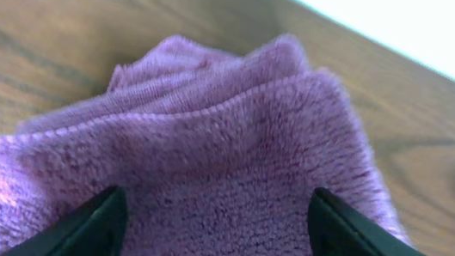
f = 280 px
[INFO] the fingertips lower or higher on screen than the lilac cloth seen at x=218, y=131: Lower.
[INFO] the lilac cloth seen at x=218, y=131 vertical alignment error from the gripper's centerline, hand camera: 0.6 cm up.
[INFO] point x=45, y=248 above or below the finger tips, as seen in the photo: Below.
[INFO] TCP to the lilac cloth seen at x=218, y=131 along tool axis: 3.4 cm.
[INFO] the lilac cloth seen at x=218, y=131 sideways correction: 0.3 cm to the right.
